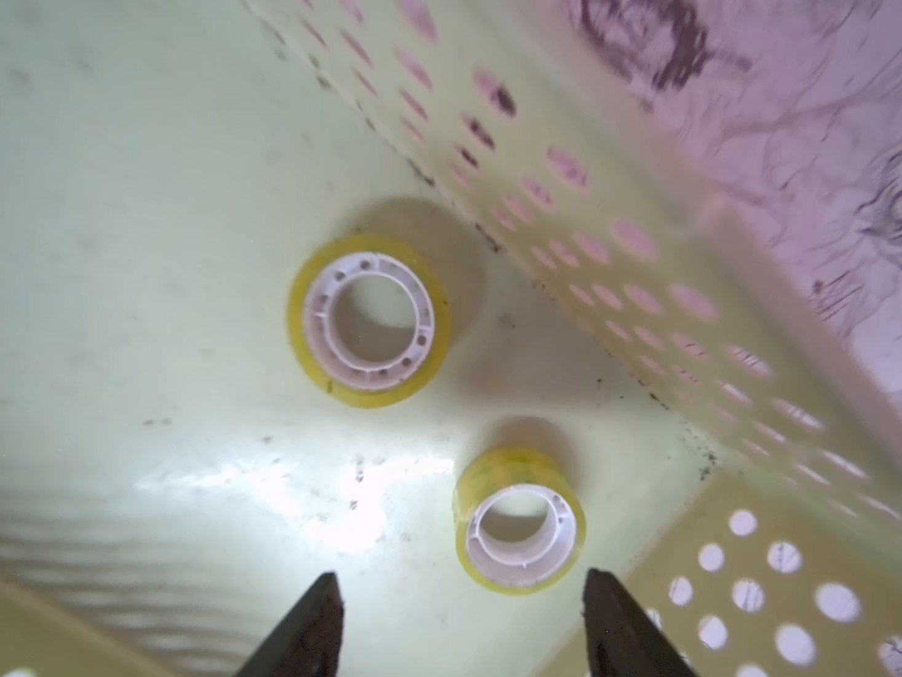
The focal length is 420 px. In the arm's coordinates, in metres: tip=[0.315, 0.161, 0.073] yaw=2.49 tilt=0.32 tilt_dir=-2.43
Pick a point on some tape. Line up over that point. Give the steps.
Tape: at (520, 567)
Spot straight below the gripper: (461, 510)
Gap right in the image: about 0.022 m
Gap up in the image: about -0.024 m
Image right, in the arm's axes = (cos(yaw), sin(yaw)) = (cos(2.49), sin(2.49)) = (-0.795, 0.606)
Image up, in the arm's axes = (-sin(yaw), cos(yaw)) = (-0.606, -0.795)
Move = gap right * image right + gap up * image up = 0.022 * (-0.795, 0.606) + (-0.024) * (-0.606, -0.795) = (-0.003, 0.032) m
Target = tip + move = (0.315, 0.161) + (-0.003, 0.032) = (0.312, 0.193) m
Distance to move = sqrt((-0.003)^2 + 0.032^2) = 0.032 m
Lined up before the move (within 0.02 m)? 0.032 >= 0.02, so no
